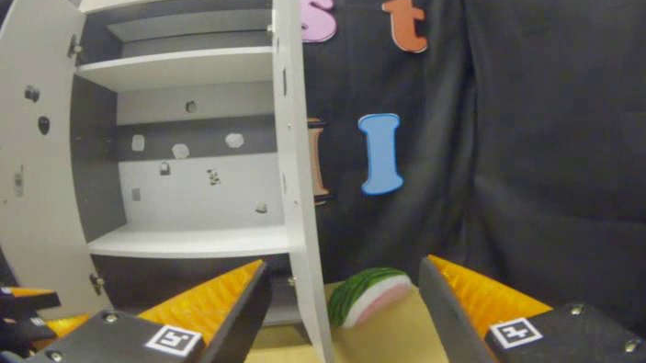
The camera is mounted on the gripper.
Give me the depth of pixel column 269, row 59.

58.5 cm

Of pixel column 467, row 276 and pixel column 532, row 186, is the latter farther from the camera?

Yes

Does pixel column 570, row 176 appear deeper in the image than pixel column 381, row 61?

No

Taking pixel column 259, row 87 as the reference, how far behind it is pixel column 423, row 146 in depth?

21.4 cm

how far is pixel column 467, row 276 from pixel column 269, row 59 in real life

61.1 cm

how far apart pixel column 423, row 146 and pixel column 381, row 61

38.6 cm

